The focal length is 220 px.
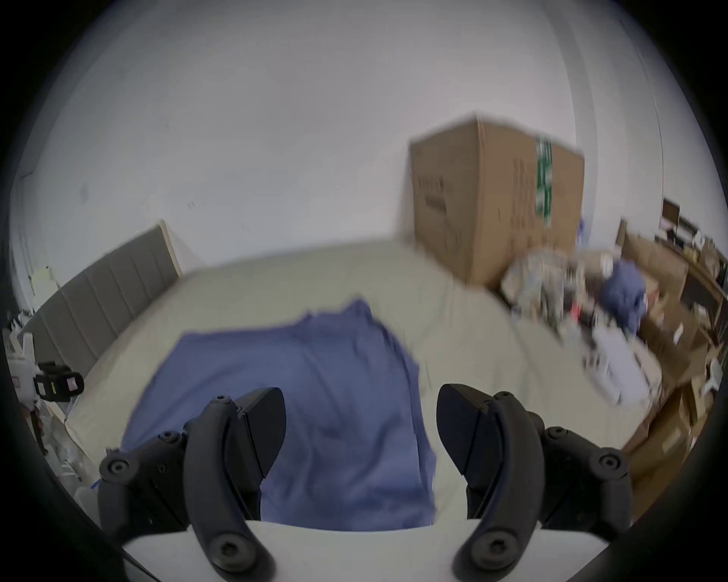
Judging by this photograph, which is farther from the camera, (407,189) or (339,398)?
(407,189)

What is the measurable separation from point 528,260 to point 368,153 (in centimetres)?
83.3

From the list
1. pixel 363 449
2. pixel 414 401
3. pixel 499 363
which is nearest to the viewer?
pixel 363 449

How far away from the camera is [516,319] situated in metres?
0.484

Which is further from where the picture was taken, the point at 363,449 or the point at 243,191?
the point at 243,191

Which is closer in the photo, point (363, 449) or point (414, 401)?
point (363, 449)

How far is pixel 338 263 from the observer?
89.8 centimetres

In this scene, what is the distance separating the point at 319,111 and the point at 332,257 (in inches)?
28.37

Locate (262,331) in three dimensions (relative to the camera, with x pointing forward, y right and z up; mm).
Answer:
(536, -273, -109)

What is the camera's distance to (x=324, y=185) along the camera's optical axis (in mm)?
963

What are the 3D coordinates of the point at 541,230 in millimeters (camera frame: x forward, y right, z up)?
(557, 608, 209)

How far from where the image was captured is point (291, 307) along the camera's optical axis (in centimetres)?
63.6

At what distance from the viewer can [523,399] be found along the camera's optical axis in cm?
29.3

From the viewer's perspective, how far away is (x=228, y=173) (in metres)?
0.848

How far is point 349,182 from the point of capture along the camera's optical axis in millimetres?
968

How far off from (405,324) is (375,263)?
394 mm

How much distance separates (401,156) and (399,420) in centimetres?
107.8

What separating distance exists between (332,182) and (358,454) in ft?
3.450

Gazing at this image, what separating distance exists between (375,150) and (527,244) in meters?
0.788

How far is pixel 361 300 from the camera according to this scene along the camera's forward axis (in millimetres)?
620

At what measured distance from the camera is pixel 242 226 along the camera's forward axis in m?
0.997

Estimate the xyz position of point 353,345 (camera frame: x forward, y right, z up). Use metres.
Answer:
(0.469, -0.024, -0.120)

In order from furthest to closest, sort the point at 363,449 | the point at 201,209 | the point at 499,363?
the point at 201,209
the point at 499,363
the point at 363,449
